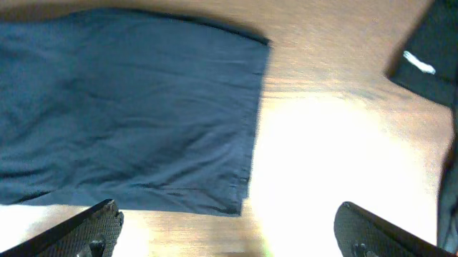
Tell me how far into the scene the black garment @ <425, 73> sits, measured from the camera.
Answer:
~0.321 metres
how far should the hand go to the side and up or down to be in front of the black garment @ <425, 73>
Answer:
0.275 metres to the right, then 0.007 metres up
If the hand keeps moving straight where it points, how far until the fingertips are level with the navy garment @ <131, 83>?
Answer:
~0.243 metres
